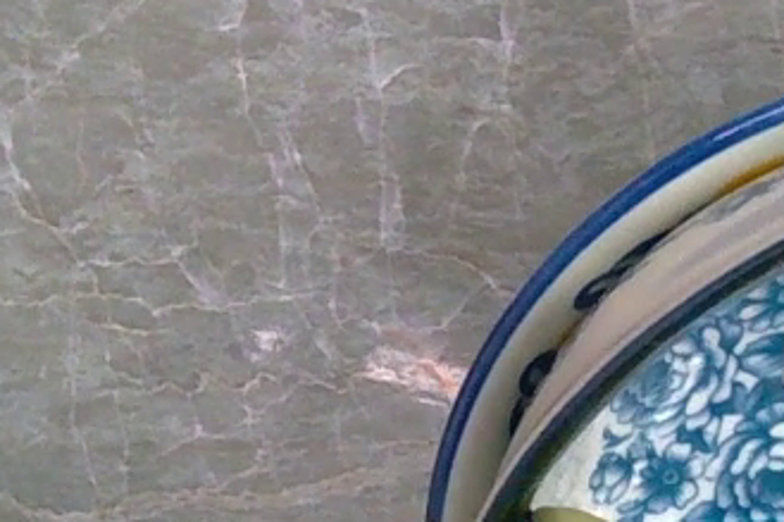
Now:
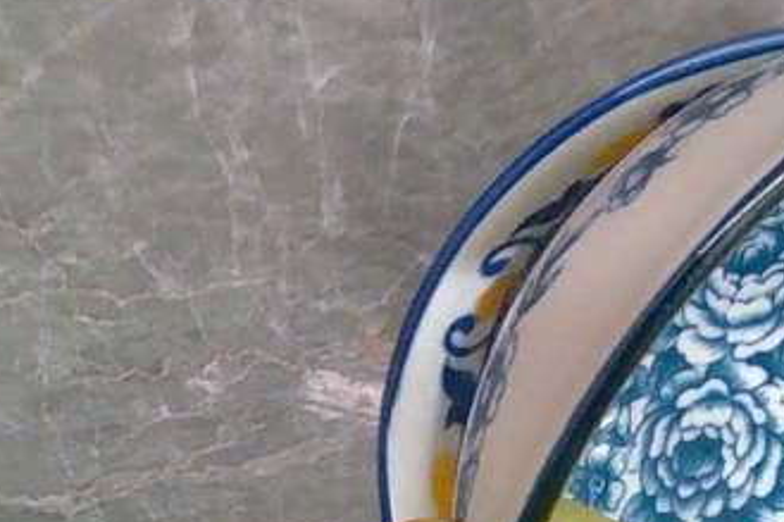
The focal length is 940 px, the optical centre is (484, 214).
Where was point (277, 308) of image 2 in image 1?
[325, 327]
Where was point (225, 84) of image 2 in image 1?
[277, 78]
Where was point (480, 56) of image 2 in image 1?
[565, 58]
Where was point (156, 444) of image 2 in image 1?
[188, 464]
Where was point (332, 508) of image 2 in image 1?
out of view
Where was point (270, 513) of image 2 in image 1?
out of view
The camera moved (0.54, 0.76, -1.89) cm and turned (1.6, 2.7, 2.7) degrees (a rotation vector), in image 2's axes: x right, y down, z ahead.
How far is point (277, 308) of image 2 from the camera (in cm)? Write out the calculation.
Match in image 1: (325, 327)
Lens distortion: small
Corrected for the turn = (325, 327) rotated by (-1.6, -2.7, -2.7) degrees = (285, 363)
Disparity in y = 363 - 308 = 55 px
Pixels from centre = 363 - 214 = 149 px
Depth = (focal length * move down - pixels from centre * move ahead) / disparity = (940 * 0.76 - 149 * (-1.89)) / 55 = (714.4 - (-281.61)) / 55 = 996.01 / 55 = 18.1 cm
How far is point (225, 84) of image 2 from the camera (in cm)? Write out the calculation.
Match in image 1: (277, 78)
Lens distortion: small
Corrected for the turn = (277, 78) rotated by (-1.6, -2.7, -2.7) degrees = (225, 114)
Disparity in y = 114 - 84 = 30 px
Pixels from centre = 114 - 214 = -100 px
Depth = (focal length * move down - pixels from centre * move ahead) / disparity = (940 * 0.76 - (-100) * (-1.89)) / 30 = (714.4 - 189) / 30 = 525.4 / 30 = 17.5 cm
